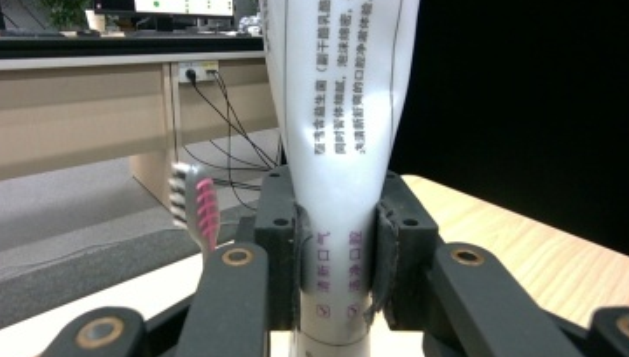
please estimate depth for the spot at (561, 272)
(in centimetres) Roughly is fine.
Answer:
roughly 41 centimetres
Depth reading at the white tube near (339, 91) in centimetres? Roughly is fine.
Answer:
roughly 7 centimetres
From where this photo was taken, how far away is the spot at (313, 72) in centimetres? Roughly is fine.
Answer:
roughly 7 centimetres
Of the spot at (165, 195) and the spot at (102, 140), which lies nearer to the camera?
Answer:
the spot at (102, 140)
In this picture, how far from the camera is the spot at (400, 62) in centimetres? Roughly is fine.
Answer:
roughly 7 centimetres
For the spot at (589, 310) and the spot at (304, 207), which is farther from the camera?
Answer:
the spot at (589, 310)
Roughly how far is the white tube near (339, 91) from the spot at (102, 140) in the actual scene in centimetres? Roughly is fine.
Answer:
roughly 155 centimetres
